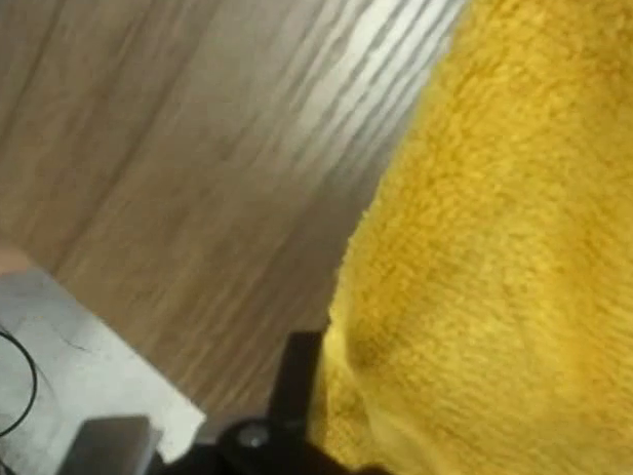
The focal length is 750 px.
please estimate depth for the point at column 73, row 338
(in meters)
1.190 m
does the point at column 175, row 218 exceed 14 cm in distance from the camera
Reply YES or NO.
YES
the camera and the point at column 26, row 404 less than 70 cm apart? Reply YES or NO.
NO
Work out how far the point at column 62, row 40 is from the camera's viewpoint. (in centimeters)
21.0 cm
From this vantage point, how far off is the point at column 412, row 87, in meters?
0.168 m
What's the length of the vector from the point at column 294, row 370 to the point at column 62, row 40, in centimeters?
12.2 cm
